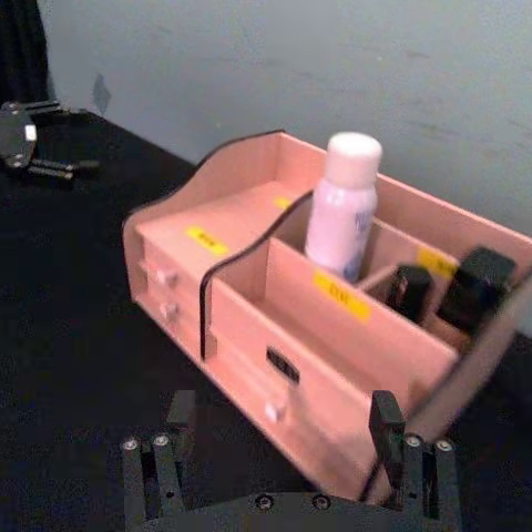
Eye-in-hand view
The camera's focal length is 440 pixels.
The direct distance between the bottle at (346, 194) and the cap at (353, 160) works out to 1 inch.
The length of the bottle at (346, 194) is about 4 inches.
